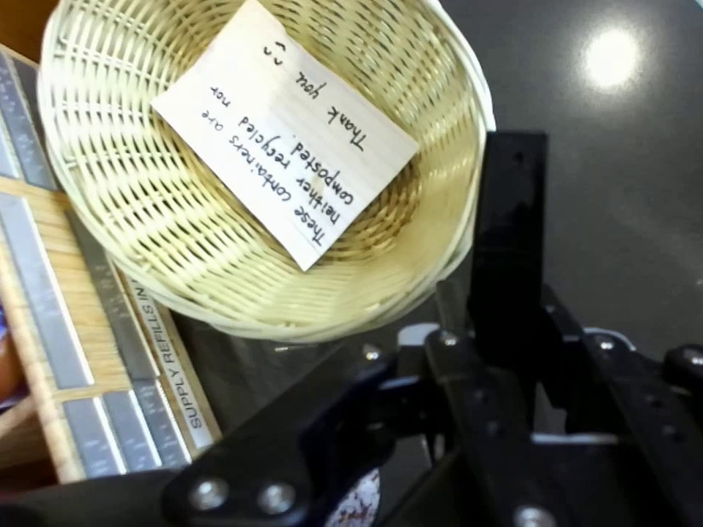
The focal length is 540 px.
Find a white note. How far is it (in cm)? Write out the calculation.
Position in the image: (285, 136)
Opposite edges: (228, 187), (334, 73)
Span in pixels = √((334 - 228)² + (187 - 73)²) = 156 px
True span ≈ 7.5 cm
Depth = focal length × true span / span in pixels = 540 × 7.5 / 156 = 26.0 cm
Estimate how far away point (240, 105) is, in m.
0.27
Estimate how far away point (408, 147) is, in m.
0.24
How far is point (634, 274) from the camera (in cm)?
21.9
